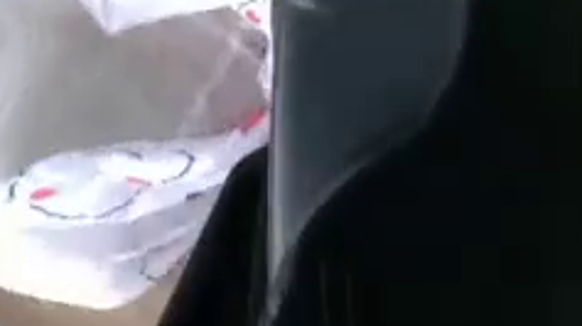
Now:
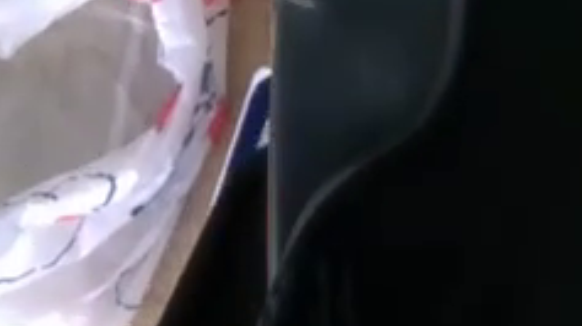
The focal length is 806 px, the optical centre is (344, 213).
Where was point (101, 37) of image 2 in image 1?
[197, 45]
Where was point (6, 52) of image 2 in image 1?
[113, 29]
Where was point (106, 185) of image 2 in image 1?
[184, 162]
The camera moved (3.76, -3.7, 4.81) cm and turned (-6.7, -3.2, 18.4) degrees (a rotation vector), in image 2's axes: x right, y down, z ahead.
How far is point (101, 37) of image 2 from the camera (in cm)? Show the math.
In image 1: (197, 45)
Lens distortion: small
Without the rotation = (197, 45) rotated by (6.7, 3.2, -18.4) degrees = (178, -3)
Parallax in x = 178 - 101 = 77 px
Pixels from centre = 178 - 344 = -166 px
Depth = (focal length * move right - pixels from centre * move ahead) / parallax = (806 * 3.76 - (-166) * 4.81) / 77 = (3030.56 - (-798.46)) / 77 = 3829.02 / 77 = 49.7 cm
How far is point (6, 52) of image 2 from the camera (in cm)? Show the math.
In image 1: (113, 29)
Lens distortion: small
Without the rotation = (113, 29) rotated by (6.7, 3.2, -18.4) degrees = (93, 10)
Parallax in x = 93 - 6 = 87 px
Pixels from centre = 93 - 344 = -251 px
Depth = (focal length * move right - pixels from centre * move ahead) / parallax = (806 * 3.76 - (-251) * 4.81) / 87 = (3030.56 - (-1207.31)) / 87 = 4237.87 / 87 = 48.7 cm
